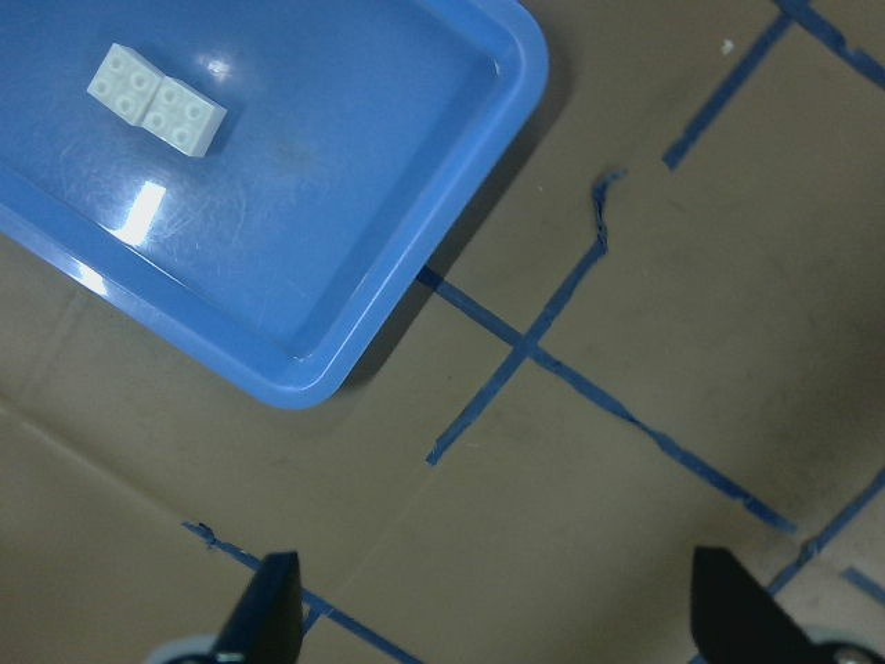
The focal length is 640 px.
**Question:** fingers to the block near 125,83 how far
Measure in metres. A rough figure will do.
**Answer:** 0.34 metres

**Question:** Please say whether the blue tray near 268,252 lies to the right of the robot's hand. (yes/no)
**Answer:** no

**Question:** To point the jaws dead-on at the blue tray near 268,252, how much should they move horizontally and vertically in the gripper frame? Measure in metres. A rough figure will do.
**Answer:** 0.12 metres to the left, 0.08 metres up

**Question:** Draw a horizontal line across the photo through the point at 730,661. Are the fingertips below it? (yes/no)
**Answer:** no

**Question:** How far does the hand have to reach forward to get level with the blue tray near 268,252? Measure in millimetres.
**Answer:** 247 millimetres

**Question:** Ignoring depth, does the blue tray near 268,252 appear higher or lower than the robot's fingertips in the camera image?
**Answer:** higher

